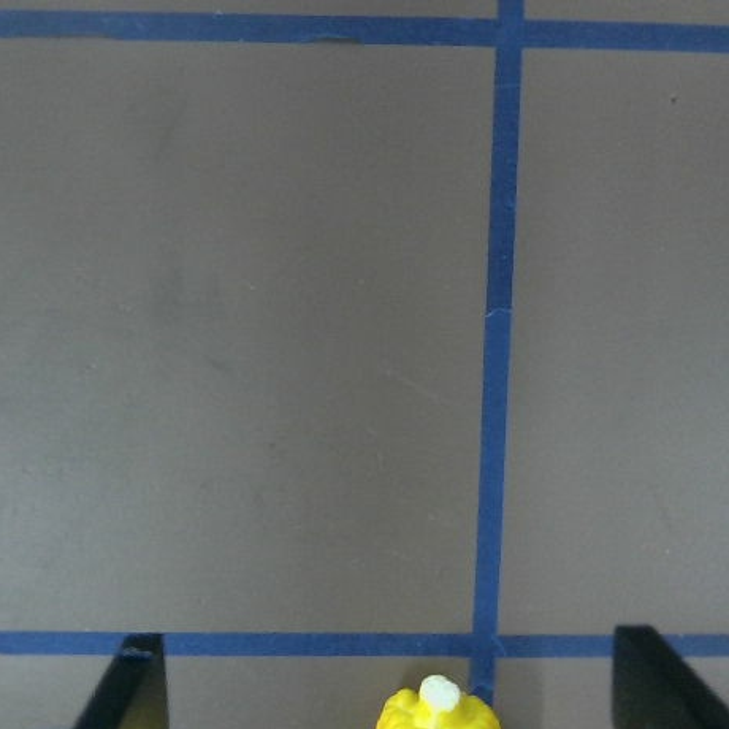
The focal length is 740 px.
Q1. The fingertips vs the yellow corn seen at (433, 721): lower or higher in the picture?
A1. Higher.

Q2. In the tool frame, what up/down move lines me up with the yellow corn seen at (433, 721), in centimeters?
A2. Down 7.6 cm.

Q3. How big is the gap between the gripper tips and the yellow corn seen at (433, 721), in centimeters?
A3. 12.7 cm.

